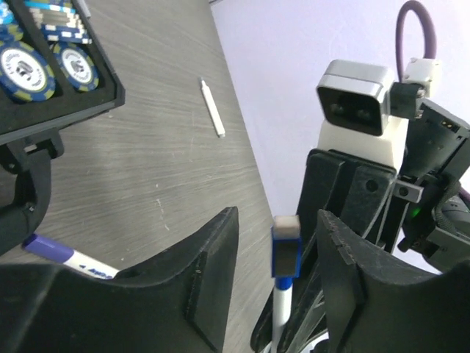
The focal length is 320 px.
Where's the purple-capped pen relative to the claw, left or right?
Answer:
Left
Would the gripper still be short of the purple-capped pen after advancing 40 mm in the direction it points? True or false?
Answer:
False
